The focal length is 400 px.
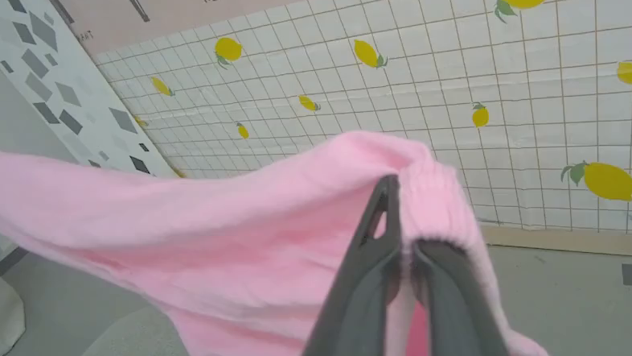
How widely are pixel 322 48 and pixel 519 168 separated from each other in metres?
0.427

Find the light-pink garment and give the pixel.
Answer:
[199, 224]

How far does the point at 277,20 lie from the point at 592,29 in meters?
0.528

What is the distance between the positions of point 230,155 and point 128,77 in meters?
0.315

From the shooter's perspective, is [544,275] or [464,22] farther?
[544,275]

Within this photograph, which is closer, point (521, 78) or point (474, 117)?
point (521, 78)

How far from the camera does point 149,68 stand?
1.016 m

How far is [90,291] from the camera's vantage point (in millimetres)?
1471

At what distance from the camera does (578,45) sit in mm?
496

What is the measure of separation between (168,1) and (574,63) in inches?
30.15

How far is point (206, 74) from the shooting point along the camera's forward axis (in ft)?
3.065

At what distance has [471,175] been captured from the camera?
751 millimetres

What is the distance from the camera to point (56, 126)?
4.847 ft

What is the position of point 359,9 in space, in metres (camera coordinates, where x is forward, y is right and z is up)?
(0.641, 0.070, 0.279)

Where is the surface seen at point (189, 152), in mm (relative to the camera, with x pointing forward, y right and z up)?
(1200, -348, 74)

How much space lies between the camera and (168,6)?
2.788 feet

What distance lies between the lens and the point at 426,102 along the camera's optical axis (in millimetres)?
692

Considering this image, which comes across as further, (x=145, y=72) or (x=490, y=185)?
(x=145, y=72)
